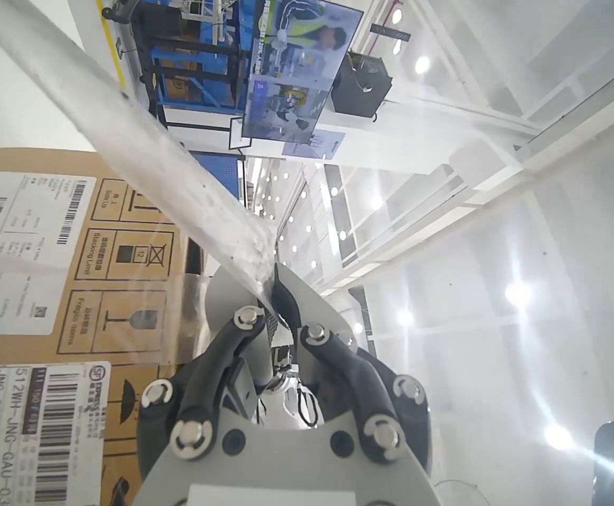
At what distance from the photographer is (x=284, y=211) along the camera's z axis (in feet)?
20.493

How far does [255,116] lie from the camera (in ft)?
8.614

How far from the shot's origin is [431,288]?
16.797ft

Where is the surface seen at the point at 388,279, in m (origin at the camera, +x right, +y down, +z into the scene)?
(1.736, 0.574, 5.512)

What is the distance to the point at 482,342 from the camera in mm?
4542

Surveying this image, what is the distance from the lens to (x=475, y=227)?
512.9 centimetres

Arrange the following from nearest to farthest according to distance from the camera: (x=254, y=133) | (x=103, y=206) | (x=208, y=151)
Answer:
(x=103, y=206) → (x=254, y=133) → (x=208, y=151)

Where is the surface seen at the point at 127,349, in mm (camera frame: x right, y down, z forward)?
(-93, 50, 121)

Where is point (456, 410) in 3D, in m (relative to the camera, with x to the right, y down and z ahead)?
(2.666, 2.805, 4.415)

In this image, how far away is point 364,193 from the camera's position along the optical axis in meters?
5.431

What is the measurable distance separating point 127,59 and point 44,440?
2.928 meters

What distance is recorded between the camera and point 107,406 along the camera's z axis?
10.6cm

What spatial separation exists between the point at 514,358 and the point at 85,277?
598.3cm

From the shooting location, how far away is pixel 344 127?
365.0 cm

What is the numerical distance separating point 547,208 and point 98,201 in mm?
5774

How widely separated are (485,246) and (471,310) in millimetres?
1268

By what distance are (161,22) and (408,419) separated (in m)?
2.841

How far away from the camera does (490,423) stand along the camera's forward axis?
4.243 metres

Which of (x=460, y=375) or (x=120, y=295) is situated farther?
(x=460, y=375)

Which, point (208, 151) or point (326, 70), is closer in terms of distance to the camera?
point (326, 70)

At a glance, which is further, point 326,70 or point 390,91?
point 390,91

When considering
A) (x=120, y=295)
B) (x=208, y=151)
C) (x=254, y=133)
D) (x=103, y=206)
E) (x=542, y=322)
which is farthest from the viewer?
(x=542, y=322)

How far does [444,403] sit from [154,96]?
6269mm
